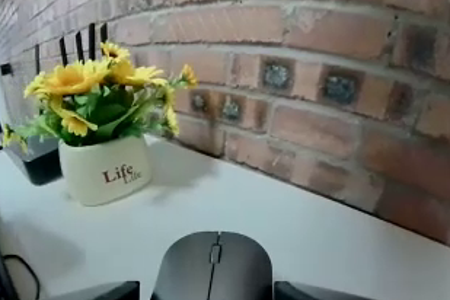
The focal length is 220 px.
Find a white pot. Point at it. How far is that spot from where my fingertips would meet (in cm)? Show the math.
Where the fingertips would meet: at (191, 279), depth ≈ 10.7 cm
White pot: at (105, 169), depth ≈ 25.0 cm
Forward = object depth − fingertip depth = 25.0 − 10.7 = 14.3 cm
Right of the fingertips ≈ -11.2 cm
Down from the fingertips ≈ -6.1 cm
Straight-line distance = √(forward² + right² + down²) = √(14.3² + (-11.2)² + (-6.1)²) = 19.2 cm
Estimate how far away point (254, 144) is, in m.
0.324
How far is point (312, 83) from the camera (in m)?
0.237
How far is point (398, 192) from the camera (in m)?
0.219
